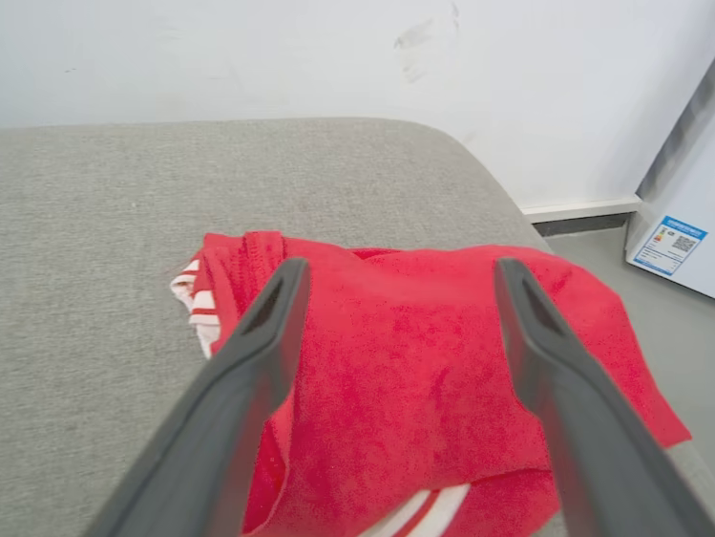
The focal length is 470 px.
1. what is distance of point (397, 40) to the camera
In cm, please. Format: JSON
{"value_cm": 52.1}
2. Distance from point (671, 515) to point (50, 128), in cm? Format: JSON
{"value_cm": 45.1}
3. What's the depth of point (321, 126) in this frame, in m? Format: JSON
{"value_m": 0.402}
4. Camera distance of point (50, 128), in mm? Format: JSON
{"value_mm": 379}
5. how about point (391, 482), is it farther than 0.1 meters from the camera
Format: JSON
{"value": true}
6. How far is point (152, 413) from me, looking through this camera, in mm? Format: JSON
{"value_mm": 202}
